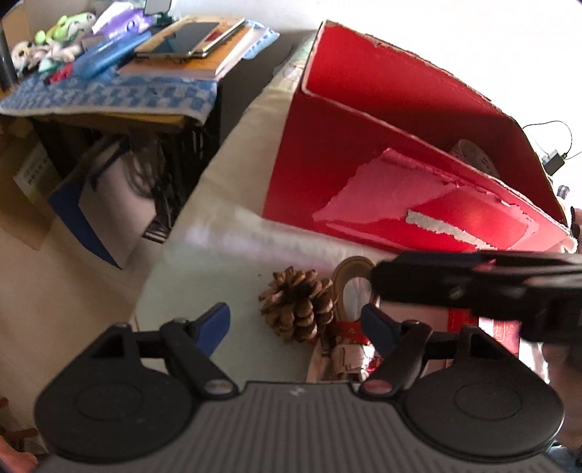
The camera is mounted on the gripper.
Depth of the point at x=338, y=205 from the viewer, in metres? Just the number.
0.207
Looking at this photo, what's the depth of the point at x=275, y=25, in metres? Just the number.
0.536
How long would a straight line from the point at x=236, y=75 to the point at x=275, y=25 be, in metres? Just the number.
0.200
What distance separates the point at x=358, y=326 from the camera, in metres? Just the number.
0.170
Tell me the distance from the camera to the point at x=388, y=189. In metres, please. Just the number.
0.180
Is the point at x=236, y=75 in excess of 1.7m from the lens? (Y/N)
N
